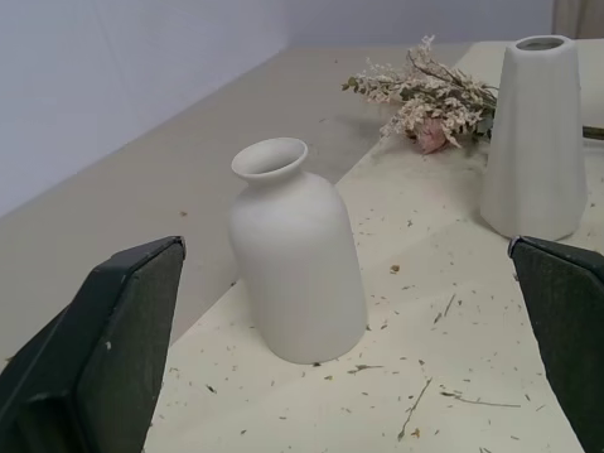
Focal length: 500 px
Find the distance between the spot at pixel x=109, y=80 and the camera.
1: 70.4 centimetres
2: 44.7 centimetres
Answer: 1
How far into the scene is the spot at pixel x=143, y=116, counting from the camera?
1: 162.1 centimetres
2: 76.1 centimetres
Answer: 2
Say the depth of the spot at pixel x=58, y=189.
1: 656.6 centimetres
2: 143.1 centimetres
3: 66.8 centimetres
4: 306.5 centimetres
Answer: 3
